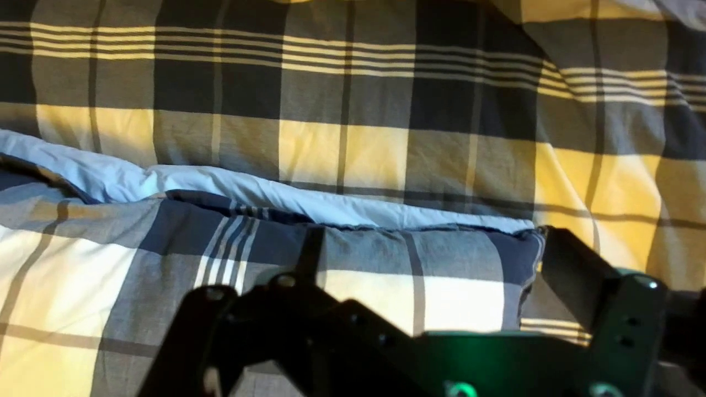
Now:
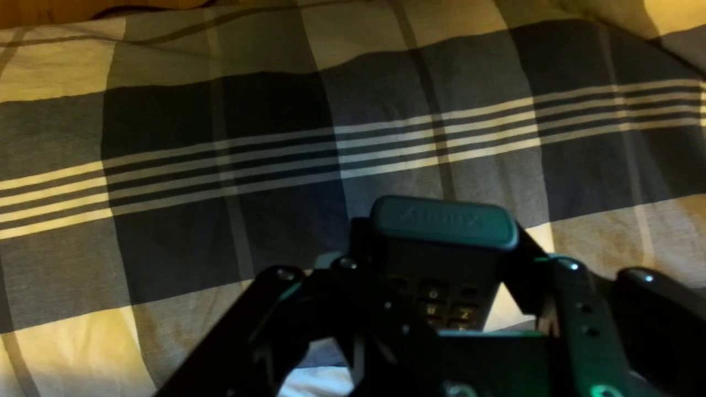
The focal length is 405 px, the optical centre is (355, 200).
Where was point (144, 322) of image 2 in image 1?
[157, 121]
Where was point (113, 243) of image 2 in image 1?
[151, 73]
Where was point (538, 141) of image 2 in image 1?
[412, 74]
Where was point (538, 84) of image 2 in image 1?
[422, 37]
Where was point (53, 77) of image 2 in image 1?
out of view
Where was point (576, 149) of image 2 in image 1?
[438, 86]
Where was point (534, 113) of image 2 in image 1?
[414, 56]
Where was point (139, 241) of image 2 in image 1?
[164, 76]
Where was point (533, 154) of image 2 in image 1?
[406, 82]
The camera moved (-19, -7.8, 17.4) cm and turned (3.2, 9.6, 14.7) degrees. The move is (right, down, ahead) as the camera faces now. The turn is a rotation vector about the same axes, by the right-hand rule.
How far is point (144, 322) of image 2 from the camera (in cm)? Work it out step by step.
Match in image 1: (157, 121)
Lens distortion: small
Corrected for the turn = (157, 121) rotated by (-3.2, -9.6, -14.7) degrees = (54, 204)
Shift in y = 204 - 322 = -118 px
Pixels from centre = 204 - 200 = 4 px
Depth = (focal length × move down - pixels from centre × move ahead) / shift = (405 × (-7.8) - 4 × 17.4) / (-118) = (-3159 - 69.6) / (-118) = -3228.6 / (-118) = 27.4 cm
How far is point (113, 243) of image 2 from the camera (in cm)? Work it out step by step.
Match in image 1: (151, 73)
Lens distortion: small
Corrected for the turn = (151, 73) rotated by (-3.2, -9.6, -14.7) degrees = (35, 155)
Shift in y = 155 - 243 = -88 px
Pixels from centre = 155 - 200 = -45 px
Depth = (focal length × move down - pixels from centre × move ahead) / shift = (405 × (-7.8) - (-45) × 17.4) / (-88) = (-3159 - (-783)) / (-88) = -2376 / (-88) = 27.0 cm
